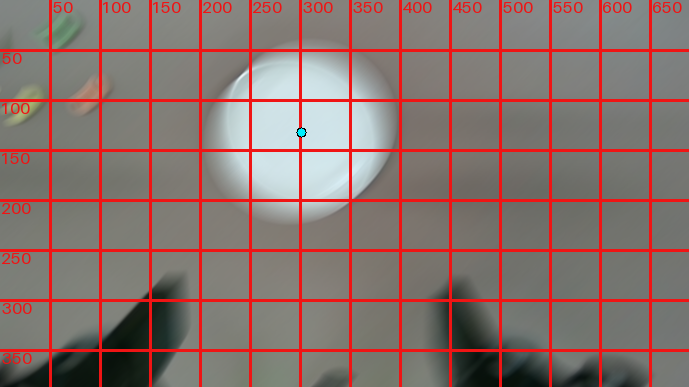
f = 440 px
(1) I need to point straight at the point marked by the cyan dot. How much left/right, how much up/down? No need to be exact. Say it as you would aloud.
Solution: left by three centimetres; up by two centimetres
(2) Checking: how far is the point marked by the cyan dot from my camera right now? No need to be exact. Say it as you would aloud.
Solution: fifty-three centimetres
